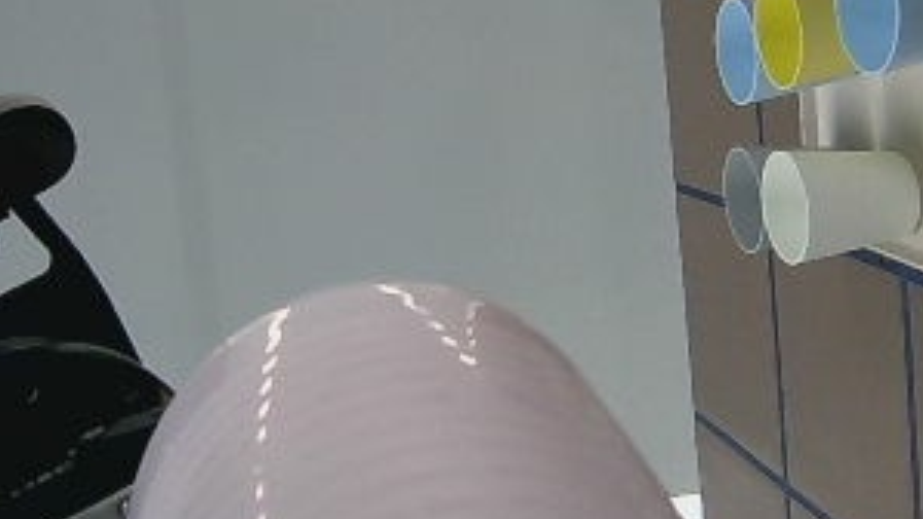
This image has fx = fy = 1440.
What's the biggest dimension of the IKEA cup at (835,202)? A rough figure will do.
10 cm.
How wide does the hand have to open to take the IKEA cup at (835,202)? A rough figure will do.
6 cm.
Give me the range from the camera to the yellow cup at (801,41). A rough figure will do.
91 cm.
